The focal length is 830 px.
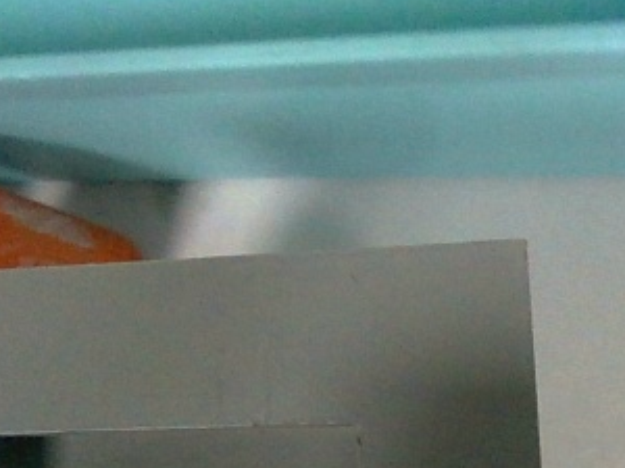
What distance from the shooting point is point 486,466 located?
8.5cm

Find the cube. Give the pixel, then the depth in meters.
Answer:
(178, 354), 0.095 meters

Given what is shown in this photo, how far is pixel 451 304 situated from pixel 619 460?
138 millimetres

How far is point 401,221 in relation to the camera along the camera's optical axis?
233 mm

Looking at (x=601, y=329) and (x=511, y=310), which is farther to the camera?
(x=601, y=329)

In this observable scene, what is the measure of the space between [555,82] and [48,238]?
131mm

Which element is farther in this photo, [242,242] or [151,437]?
[242,242]

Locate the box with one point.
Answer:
(301, 107)

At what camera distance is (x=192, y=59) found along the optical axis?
0.145m

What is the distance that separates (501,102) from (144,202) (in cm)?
13.7

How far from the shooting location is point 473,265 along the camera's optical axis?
0.091 metres

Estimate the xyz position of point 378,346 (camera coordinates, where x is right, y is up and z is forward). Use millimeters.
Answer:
(7, -12, 90)

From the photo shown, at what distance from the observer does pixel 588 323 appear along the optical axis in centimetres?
21.2

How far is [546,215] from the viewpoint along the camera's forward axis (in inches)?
8.71

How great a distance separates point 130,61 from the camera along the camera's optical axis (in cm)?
14.9

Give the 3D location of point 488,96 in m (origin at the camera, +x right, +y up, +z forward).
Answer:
(0.032, 0.024, 0.151)

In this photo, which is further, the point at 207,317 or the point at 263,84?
the point at 263,84

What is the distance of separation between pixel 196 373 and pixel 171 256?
16.3 centimetres

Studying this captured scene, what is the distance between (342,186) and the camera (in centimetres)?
24.1
